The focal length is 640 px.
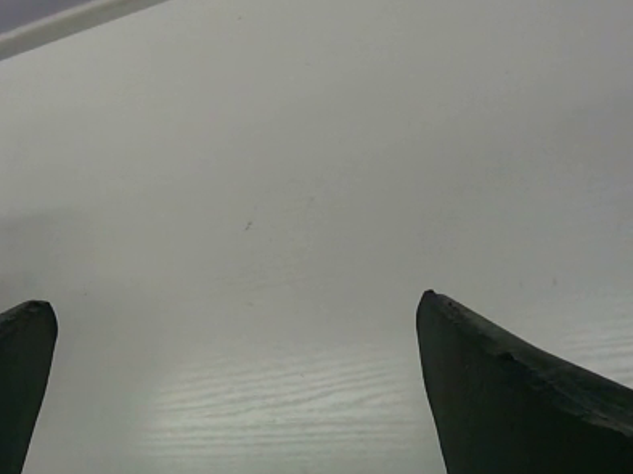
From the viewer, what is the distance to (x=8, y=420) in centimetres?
11.8

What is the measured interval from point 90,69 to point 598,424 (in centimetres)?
48.3

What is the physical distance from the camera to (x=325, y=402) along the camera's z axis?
36.3 centimetres

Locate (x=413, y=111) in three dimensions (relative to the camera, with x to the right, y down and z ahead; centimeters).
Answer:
(5.8, -7.6, 39.1)

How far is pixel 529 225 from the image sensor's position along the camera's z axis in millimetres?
353

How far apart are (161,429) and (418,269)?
0.19 meters

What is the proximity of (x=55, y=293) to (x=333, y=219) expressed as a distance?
210mm

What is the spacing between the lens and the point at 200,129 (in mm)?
437

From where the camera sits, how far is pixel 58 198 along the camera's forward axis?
462mm

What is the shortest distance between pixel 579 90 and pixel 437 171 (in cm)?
8.7

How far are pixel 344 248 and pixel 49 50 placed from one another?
31.1cm

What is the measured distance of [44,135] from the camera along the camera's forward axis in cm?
48.2

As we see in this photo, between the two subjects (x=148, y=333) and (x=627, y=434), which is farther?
(x=148, y=333)

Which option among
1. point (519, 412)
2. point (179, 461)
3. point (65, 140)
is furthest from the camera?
point (65, 140)

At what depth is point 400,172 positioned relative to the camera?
1.257ft

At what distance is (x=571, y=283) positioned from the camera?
0.34 meters

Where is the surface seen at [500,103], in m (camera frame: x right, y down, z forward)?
(0.105, -0.077, 0.375)

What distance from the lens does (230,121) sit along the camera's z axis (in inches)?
16.96

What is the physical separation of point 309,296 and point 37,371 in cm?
25.4

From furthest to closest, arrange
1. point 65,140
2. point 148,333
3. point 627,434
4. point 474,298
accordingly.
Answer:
point 65,140 > point 148,333 > point 474,298 > point 627,434

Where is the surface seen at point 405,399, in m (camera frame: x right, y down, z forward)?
(0.048, 0.088, 0.350)

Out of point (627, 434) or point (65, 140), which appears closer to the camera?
point (627, 434)

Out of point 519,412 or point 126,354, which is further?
point 126,354
